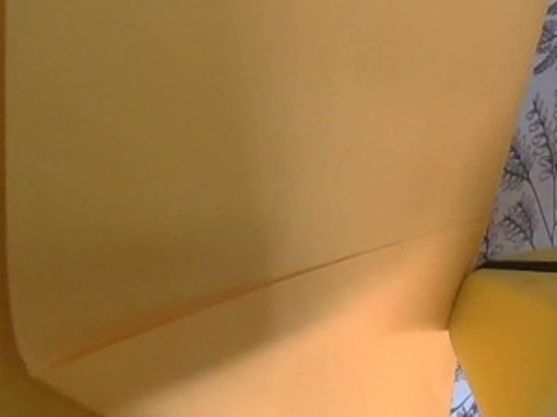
Q1. Give me the direct distance from the surface at (290, 158) to the surface at (348, 175).
A1. Somewhere around 1.3 cm.

Q2. Pick the farther one: the surface at (290, 158) or the surface at (110, 117).
A2. The surface at (290, 158) is deeper.

Q3. Which of the surface at (348, 175) and the surface at (114, 54) is at the front, depth-wise?
A3. The surface at (114, 54), I think.

Q4. How far back from the lens is the surface at (359, 366)?
A4. Looks like 12.3 cm.

Q5. distance camera the surface at (246, 241)
A5. It's roughly 9.5 cm from the lens.

